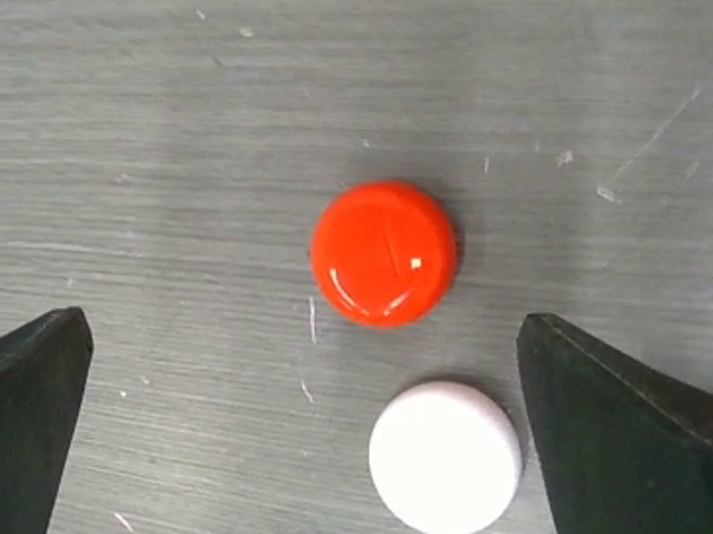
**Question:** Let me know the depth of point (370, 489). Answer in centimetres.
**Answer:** 27.7

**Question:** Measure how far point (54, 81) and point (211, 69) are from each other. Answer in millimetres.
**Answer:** 73

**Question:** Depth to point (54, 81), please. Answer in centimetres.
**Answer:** 31.1

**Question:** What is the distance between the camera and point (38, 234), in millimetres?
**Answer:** 314

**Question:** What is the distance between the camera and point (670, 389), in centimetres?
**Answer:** 10.4

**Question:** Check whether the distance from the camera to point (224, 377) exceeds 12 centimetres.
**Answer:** Yes.

